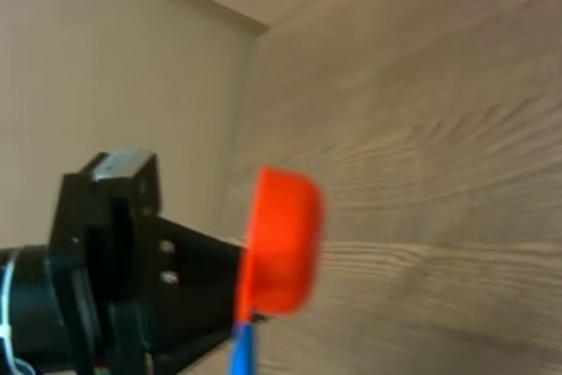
What's the overall length of the orange scoop seen at (280,256)?
1) 2 centimeters
2) 3 centimeters
3) 6 centimeters
Answer: 3)
How wide is the orange scoop seen at (280,256), so I know how far to open the claw?
1) 8 centimeters
2) 5 centimeters
3) 13 centimeters
4) 3 centimeters
Answer: 4)
